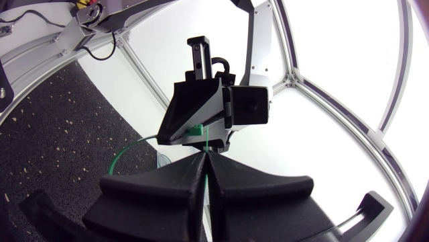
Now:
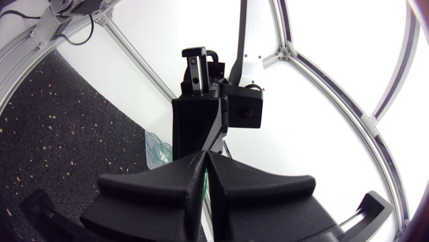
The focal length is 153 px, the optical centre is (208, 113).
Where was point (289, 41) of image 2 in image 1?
[296, 67]
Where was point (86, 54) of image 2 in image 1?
[104, 71]
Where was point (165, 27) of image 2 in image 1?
[178, 54]
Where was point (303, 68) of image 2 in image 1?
[309, 93]
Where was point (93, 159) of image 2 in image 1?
[106, 170]
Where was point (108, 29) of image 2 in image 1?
[124, 51]
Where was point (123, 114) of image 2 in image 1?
[136, 133]
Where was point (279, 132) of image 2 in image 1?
[288, 157]
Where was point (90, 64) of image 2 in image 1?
[107, 81]
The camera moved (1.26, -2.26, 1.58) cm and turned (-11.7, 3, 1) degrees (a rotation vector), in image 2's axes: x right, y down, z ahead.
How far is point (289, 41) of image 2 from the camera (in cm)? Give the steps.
In image 1: (296, 67)
Lens distortion: too large to triangulate
Depth by eye: about 74.5 cm
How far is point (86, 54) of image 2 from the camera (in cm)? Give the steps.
In image 1: (104, 71)
Lens distortion: too large to triangulate
Depth by eye: about 30.9 cm
